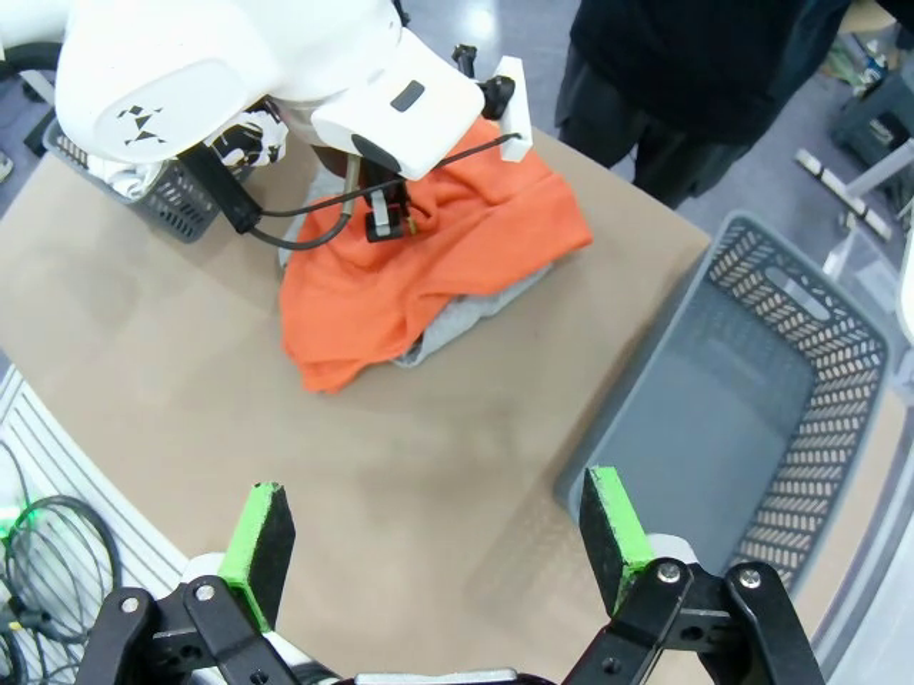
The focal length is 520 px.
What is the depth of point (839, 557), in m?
0.451
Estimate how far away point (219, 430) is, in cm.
48.0
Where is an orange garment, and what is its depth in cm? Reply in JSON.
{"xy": [427, 264], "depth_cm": 43.9}
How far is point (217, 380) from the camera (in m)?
0.490
